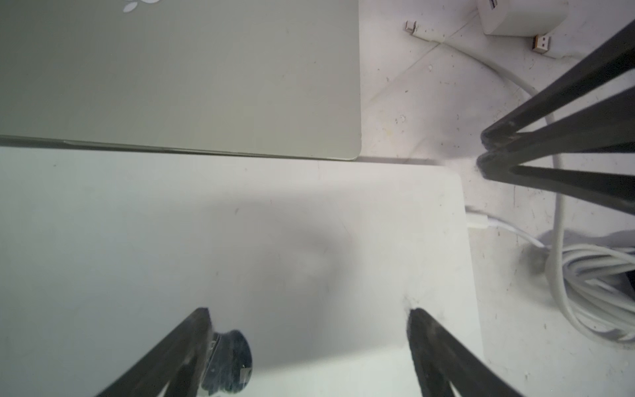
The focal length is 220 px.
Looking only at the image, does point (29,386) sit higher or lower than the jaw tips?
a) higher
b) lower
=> b
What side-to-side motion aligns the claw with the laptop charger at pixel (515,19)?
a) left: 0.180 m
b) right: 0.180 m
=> b
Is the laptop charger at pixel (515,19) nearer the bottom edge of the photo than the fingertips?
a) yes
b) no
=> b
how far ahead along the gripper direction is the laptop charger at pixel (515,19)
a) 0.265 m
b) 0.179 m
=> b
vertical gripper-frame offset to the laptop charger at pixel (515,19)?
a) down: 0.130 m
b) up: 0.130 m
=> b
